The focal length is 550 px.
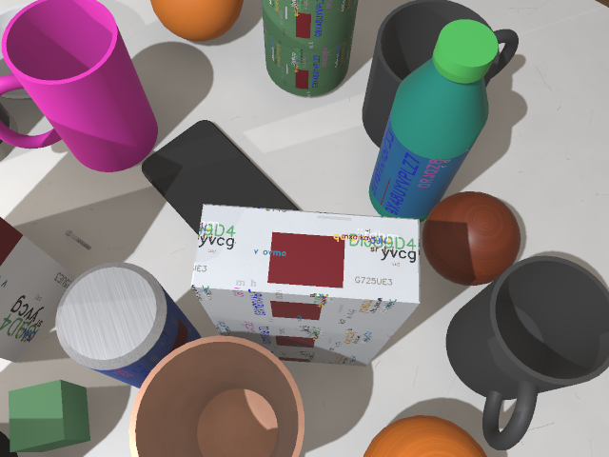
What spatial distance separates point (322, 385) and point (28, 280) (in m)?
0.206

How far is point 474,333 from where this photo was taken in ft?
1.091

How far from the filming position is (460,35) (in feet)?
0.914

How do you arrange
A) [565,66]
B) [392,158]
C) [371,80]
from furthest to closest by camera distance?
[565,66]
[371,80]
[392,158]

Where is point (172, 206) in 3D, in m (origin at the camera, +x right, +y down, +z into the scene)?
(-0.101, -0.017, 0.424)

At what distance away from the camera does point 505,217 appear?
0.363 m

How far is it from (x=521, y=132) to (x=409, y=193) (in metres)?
0.149

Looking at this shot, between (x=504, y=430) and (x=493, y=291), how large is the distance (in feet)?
0.254

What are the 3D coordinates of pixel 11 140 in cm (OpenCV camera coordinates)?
(-21.1, -6.3, 39.6)

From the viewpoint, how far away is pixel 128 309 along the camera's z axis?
0.263 metres

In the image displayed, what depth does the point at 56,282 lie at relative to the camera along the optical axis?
0.387 m

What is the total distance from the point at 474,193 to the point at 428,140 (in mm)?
80

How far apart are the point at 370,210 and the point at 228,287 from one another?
0.230 metres

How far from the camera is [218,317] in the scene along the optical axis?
27.1 cm

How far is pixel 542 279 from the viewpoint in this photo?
34.6 centimetres

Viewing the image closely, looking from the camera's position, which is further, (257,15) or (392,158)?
(257,15)

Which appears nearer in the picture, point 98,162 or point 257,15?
point 98,162

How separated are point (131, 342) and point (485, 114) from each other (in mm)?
228

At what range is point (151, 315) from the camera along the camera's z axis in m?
0.262

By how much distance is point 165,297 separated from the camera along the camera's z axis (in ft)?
0.886

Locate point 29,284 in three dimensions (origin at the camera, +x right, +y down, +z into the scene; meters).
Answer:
(-0.178, 0.036, 0.356)

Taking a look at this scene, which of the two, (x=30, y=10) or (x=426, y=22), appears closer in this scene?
(x=30, y=10)

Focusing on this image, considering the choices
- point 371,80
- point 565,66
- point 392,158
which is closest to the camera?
point 392,158
